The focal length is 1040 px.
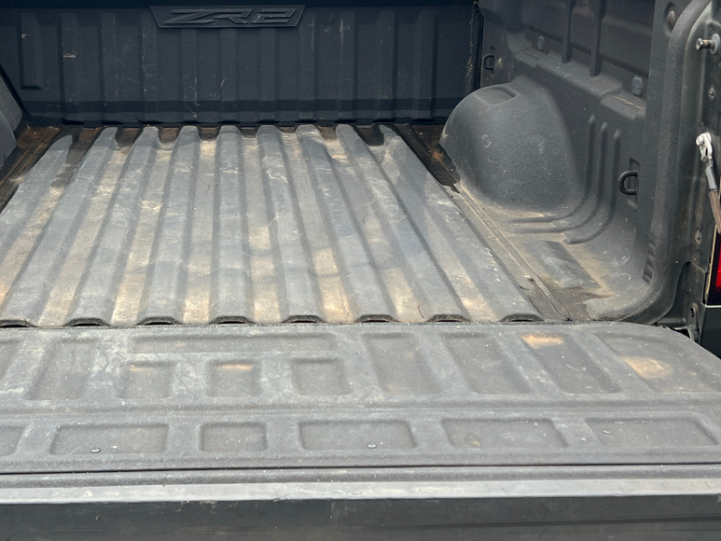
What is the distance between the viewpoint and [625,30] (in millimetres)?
2914

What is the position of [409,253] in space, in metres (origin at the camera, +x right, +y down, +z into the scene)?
(0.14, -0.06, 3.22)

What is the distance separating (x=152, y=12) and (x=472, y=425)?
2860mm

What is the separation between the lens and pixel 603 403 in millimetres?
2151

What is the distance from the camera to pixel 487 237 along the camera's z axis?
3.34 m

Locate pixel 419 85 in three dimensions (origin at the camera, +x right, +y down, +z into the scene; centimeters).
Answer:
(25, -81, 456)

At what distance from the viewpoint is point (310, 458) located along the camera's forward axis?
1904mm

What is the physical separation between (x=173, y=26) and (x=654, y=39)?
2376mm

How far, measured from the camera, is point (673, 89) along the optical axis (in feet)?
8.06

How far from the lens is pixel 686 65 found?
94.3 inches

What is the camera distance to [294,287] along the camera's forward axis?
9.72ft

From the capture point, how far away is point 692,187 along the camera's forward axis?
8.09 ft

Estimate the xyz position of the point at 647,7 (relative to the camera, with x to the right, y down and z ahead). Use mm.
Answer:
(729, -673, 2728)

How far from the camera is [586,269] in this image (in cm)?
300

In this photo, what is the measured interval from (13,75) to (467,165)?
6.47 ft

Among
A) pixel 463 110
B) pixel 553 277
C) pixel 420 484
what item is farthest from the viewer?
pixel 463 110

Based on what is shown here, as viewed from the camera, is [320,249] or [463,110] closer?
[320,249]

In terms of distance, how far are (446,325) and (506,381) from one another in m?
0.35

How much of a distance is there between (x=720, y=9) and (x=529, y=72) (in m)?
1.52

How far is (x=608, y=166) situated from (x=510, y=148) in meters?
0.58

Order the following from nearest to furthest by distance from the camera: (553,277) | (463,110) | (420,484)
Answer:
(420,484)
(553,277)
(463,110)

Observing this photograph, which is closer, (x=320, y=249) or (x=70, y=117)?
(x=320, y=249)

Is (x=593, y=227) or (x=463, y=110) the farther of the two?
(x=463, y=110)
